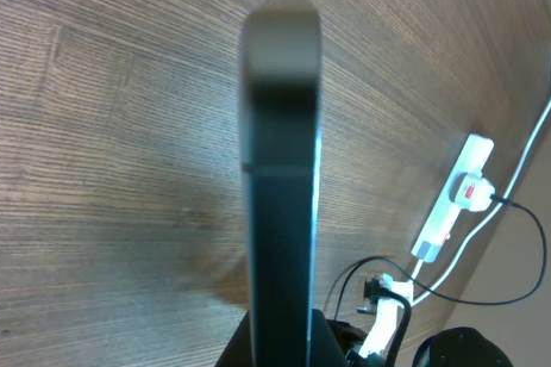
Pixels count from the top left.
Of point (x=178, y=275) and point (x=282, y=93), point (x=178, y=275) is lower.
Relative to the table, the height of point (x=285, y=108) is 19.1 centimetres.
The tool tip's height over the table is 17.5 centimetres.
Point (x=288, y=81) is 19.1 centimetres above the table.
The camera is 22.4 centimetres above the table.
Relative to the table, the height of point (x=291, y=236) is 19.3 centimetres.
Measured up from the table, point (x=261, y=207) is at 19.0 centimetres.
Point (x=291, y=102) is 19.1 centimetres above the table.
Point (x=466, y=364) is 18.0 centimetres above the table.
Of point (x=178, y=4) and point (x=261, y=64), point (x=261, y=64) is higher.
